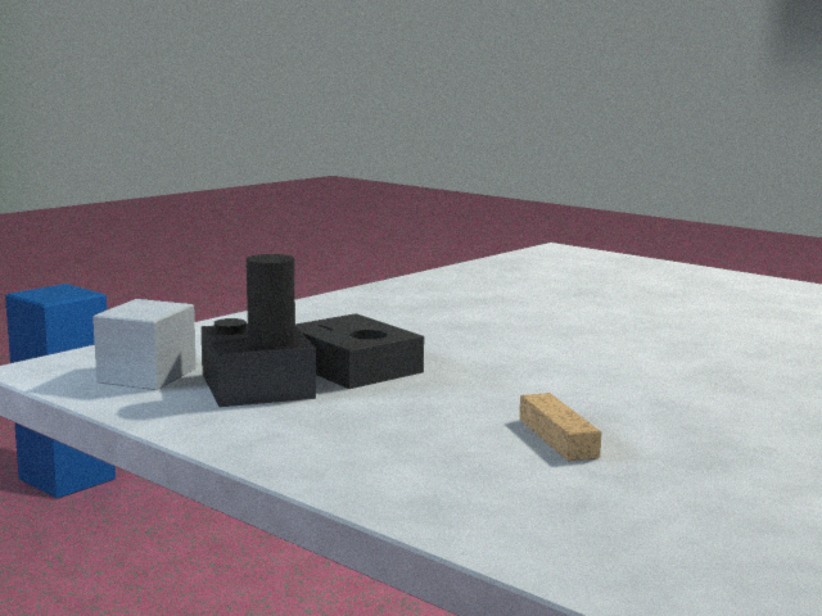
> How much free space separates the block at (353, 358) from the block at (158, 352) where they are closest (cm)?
about 7.5 cm
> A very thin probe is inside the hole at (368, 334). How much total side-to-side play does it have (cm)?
about 3.1 cm
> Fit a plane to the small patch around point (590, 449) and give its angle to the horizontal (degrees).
about 90°
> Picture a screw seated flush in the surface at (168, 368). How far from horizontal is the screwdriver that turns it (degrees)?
about 0°
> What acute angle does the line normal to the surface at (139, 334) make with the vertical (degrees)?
about 90°
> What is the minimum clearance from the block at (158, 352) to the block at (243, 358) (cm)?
about 1.2 cm
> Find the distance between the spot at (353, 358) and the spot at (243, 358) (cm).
about 9.3 cm
